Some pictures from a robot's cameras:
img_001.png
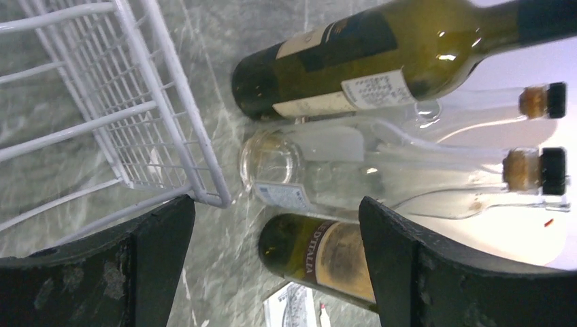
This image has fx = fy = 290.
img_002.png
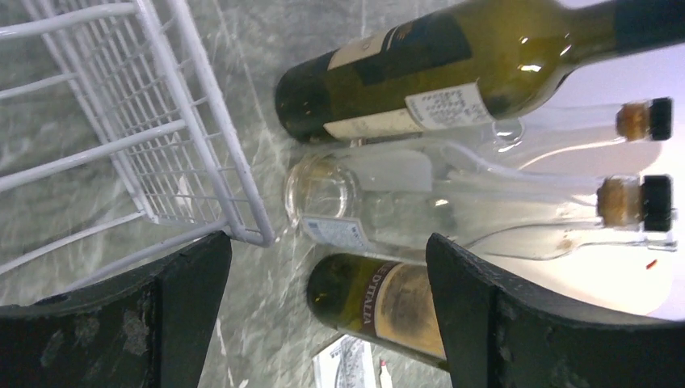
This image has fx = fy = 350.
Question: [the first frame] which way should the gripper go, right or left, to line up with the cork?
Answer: right

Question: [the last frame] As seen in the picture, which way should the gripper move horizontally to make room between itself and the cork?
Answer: left

